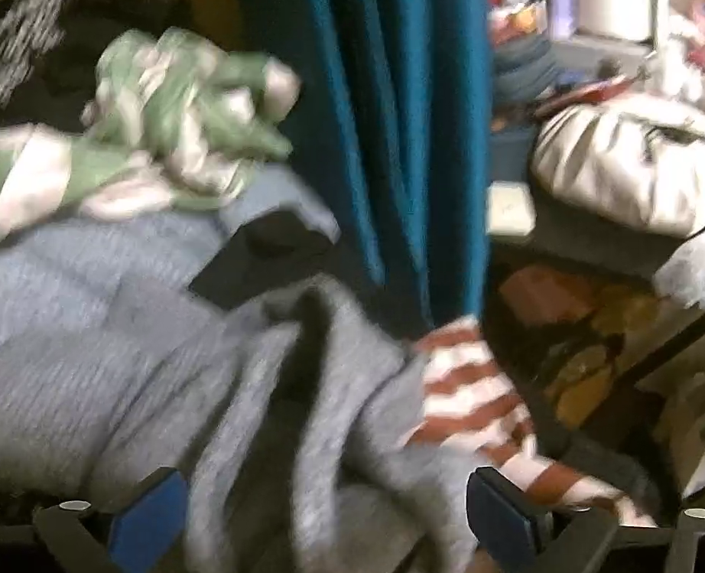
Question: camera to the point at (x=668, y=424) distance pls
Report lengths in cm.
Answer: 96.9 cm.

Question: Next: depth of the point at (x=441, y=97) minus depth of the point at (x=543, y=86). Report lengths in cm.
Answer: -14.7 cm.

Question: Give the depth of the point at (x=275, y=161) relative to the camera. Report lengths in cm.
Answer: 46.9 cm.

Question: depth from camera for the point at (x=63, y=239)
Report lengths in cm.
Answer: 34.3 cm.

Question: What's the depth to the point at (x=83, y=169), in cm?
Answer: 33.1 cm.

